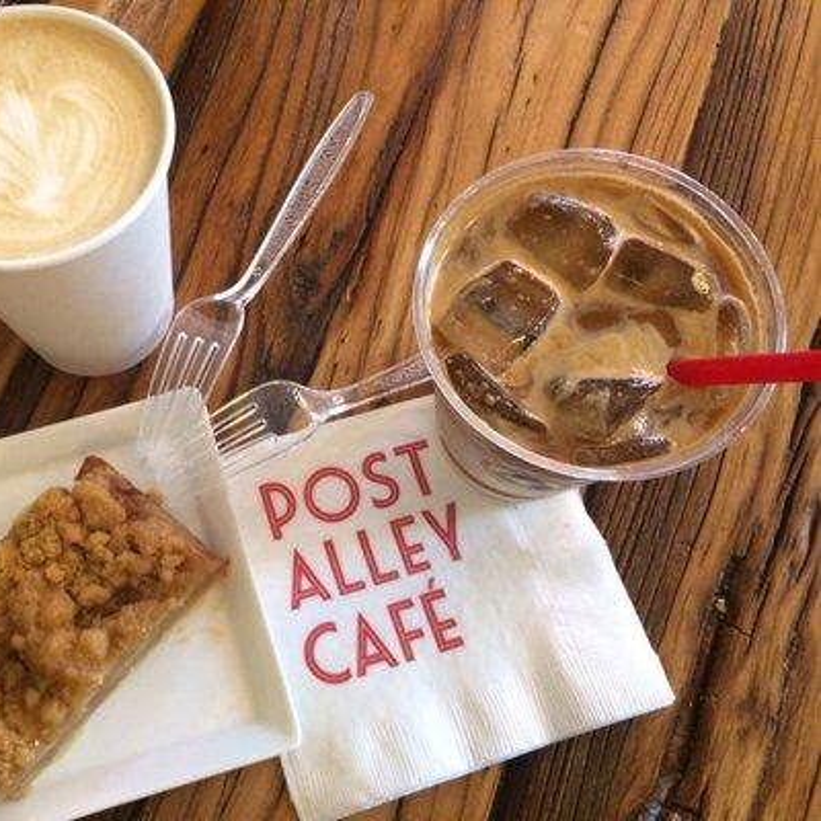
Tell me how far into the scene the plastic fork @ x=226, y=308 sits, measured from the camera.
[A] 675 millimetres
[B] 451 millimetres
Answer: B
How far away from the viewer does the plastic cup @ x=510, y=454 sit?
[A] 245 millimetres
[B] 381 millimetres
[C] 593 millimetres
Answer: B
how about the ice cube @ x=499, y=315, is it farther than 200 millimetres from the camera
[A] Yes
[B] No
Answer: A
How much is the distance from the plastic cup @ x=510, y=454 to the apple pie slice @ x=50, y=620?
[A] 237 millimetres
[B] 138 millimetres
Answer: B
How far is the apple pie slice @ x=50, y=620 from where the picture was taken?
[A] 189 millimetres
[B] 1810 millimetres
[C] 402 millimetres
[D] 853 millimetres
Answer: C
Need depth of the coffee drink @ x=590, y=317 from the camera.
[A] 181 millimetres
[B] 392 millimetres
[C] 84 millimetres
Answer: B
